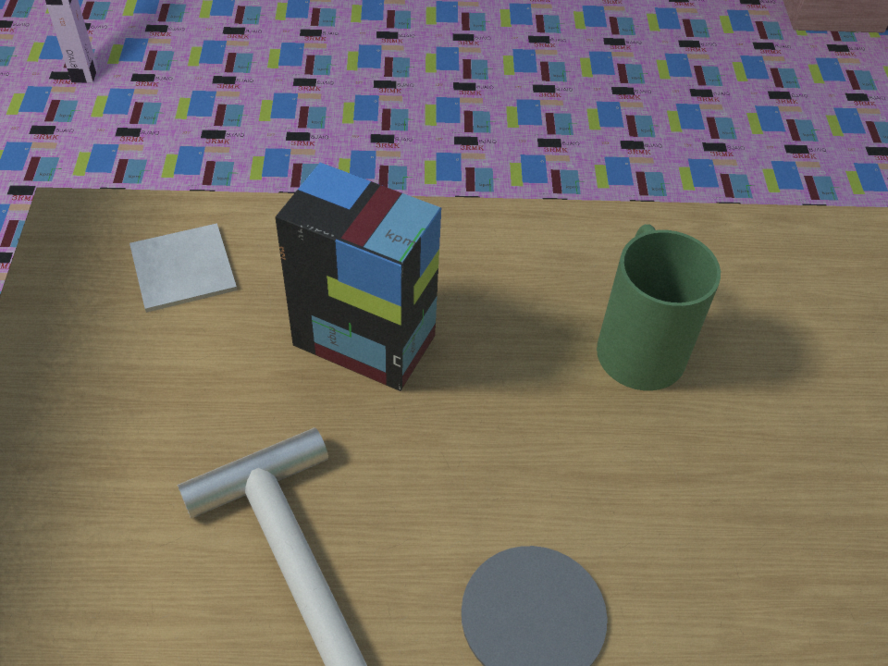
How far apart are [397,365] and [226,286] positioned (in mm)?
186

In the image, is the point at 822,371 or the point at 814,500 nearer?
the point at 814,500

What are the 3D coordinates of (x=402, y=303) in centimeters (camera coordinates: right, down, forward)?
(-3.0, -2.1, 73.3)

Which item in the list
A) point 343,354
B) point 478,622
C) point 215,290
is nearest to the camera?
point 478,622

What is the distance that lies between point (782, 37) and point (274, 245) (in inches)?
73.81

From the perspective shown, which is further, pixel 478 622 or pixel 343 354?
pixel 343 354

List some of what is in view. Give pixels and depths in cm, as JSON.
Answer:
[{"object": "box", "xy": [360, 273], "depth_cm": 72.3}, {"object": "coaster", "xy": [533, 610], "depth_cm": 70.8}]

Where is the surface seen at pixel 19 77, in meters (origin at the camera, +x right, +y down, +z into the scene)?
(-0.932, -0.562, 2.202)

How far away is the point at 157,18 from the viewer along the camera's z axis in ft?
7.702

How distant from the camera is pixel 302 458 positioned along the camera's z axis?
0.755 m

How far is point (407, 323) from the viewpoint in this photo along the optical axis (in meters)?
0.763

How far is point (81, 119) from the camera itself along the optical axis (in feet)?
6.976

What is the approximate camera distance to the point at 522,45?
2336 millimetres

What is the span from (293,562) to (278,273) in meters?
0.290

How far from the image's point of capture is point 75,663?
677 millimetres

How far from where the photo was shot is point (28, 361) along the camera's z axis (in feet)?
2.706

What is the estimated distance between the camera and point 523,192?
204.4cm

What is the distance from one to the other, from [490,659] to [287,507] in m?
0.181
